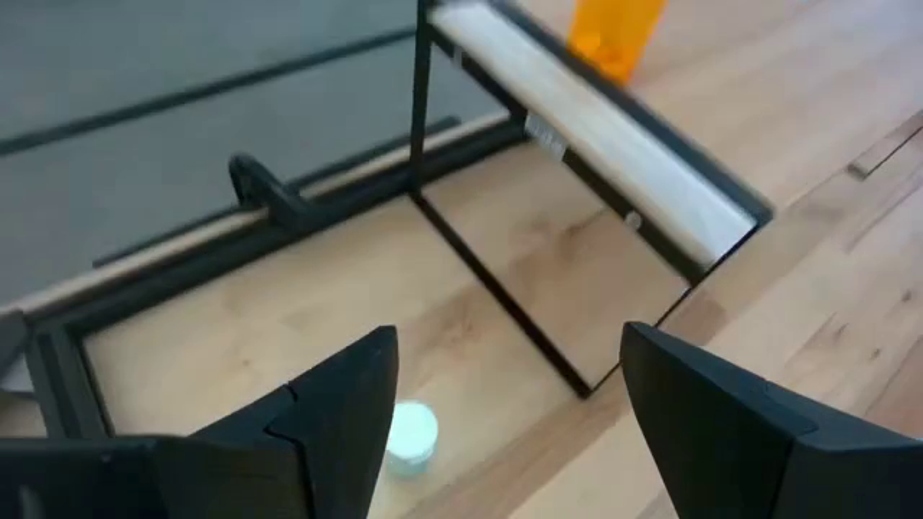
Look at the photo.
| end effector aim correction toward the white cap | 34 mm to the left, 88 mm down. |
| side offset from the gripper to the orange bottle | 60 mm to the right. |
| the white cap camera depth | 214 mm. |
